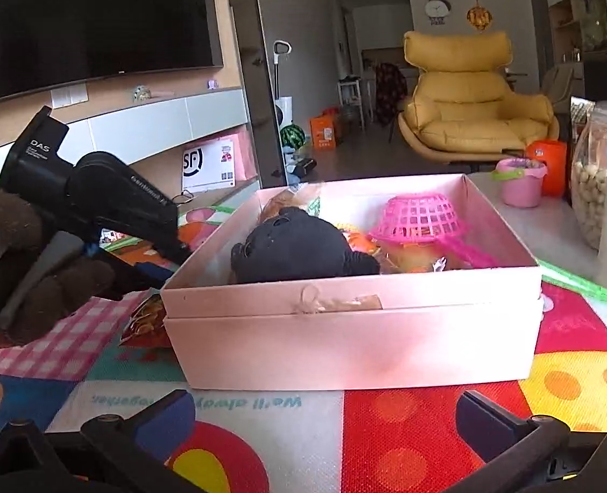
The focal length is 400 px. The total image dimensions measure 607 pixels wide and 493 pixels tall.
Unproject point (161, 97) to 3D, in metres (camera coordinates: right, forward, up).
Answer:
(-0.601, 1.557, 0.649)

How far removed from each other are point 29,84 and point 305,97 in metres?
3.226

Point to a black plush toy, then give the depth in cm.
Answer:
(296,252), 20.6 cm

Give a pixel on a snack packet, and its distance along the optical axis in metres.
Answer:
(146, 319), 0.282 metres

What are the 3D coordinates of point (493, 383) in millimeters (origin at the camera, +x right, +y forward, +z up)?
(100, 186, -70)

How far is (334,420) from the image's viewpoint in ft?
0.609

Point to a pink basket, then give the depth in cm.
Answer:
(418, 223), 28.4 cm

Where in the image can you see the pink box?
(357, 334)

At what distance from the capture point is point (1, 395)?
0.237 meters

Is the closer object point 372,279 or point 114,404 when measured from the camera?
point 372,279

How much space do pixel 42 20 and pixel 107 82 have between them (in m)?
0.408

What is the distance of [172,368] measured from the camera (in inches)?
9.69

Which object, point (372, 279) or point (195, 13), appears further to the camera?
point (195, 13)

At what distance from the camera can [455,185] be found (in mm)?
332

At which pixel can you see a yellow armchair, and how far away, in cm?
(475, 101), 193.0 cm

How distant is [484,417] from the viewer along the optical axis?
96mm

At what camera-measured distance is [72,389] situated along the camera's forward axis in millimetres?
239

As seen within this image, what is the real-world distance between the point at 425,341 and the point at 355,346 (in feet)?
0.113

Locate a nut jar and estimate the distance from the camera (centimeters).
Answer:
[592,188], 50.3 centimeters

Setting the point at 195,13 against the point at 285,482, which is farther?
the point at 195,13

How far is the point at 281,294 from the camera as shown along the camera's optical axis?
0.189 meters

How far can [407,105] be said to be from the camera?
170.9 cm

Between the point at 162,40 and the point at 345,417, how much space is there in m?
1.781
